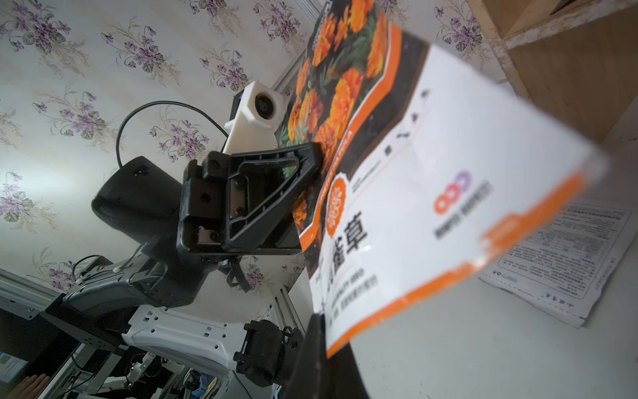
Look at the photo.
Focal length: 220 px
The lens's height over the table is 34.0 cm.
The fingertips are 27.5 cm off the table.
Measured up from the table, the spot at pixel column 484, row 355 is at 0.0 cm.
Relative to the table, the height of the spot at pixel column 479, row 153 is 30.6 cm.
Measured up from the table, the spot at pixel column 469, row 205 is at 30.3 cm.
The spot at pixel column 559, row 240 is 0.0 cm above the table.
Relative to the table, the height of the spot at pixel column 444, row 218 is 30.3 cm.
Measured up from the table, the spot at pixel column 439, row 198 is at 30.4 cm.
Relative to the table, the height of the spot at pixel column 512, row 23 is 21.5 cm.
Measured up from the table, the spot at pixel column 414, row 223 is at 30.2 cm.
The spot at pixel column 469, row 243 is 30.1 cm above the table.
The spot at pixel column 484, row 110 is 30.9 cm above the table.
